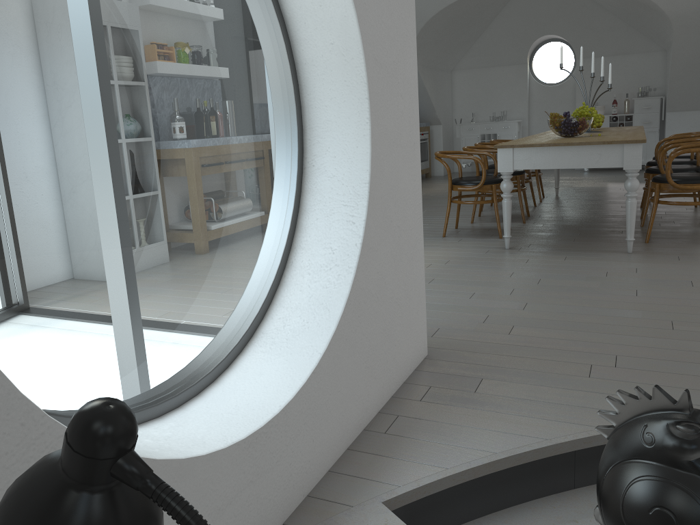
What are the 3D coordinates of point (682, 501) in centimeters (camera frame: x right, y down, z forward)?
(71, 55, 129)

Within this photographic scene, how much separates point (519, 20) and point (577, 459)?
30.7 feet

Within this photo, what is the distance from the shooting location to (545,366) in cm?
246

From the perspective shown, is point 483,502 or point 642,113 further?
point 642,113

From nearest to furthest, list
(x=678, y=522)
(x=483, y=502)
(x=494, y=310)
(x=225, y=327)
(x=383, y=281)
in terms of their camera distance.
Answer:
1. (x=678, y=522)
2. (x=483, y=502)
3. (x=383, y=281)
4. (x=494, y=310)
5. (x=225, y=327)

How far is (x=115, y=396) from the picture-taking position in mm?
17276

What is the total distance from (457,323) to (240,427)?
5.80 ft

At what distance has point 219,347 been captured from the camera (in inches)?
685

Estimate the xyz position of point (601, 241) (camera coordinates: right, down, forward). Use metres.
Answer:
(1.96, -0.02, 4.73)

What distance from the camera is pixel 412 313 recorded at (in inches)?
97.0

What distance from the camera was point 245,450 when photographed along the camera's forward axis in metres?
1.42

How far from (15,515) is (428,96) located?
1008cm

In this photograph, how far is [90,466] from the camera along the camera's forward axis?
566mm

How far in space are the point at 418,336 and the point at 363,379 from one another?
57 centimetres

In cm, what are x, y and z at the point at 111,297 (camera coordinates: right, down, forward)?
(-683, 153, 1738)

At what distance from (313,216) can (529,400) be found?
3.34 feet

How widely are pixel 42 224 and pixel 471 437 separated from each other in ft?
64.1

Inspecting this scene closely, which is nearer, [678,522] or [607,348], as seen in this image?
[678,522]

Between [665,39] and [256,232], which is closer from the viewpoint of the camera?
[665,39]

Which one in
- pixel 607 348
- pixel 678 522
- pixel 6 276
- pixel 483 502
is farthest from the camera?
pixel 6 276

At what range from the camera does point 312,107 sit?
2101mm

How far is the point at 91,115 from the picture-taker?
17017 millimetres

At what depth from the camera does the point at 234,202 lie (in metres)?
35.6
